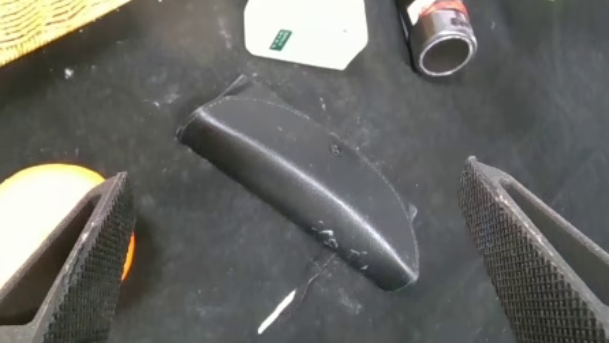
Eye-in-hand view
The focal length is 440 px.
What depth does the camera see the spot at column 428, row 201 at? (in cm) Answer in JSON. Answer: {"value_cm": 35.4}
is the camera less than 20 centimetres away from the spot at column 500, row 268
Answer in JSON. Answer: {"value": true}
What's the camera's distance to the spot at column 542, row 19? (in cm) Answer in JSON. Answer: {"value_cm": 49.9}
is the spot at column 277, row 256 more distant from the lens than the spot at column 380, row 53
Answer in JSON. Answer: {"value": false}
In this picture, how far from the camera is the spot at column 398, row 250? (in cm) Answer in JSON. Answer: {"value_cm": 28.3}
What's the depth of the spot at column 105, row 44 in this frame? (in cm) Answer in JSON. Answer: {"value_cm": 28.3}
